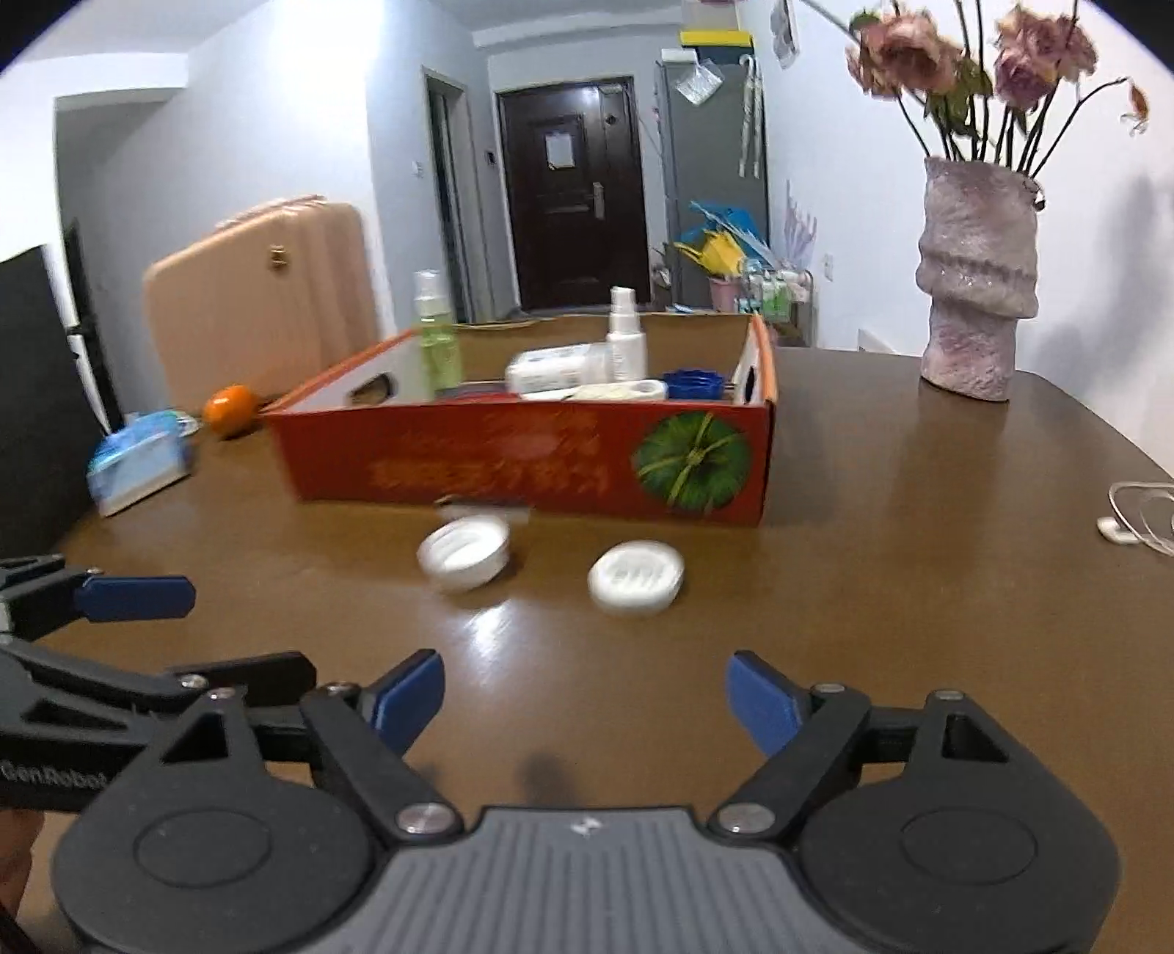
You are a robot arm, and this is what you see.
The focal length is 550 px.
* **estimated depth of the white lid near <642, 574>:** 24.9 cm
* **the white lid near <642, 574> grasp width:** 4.3 cm
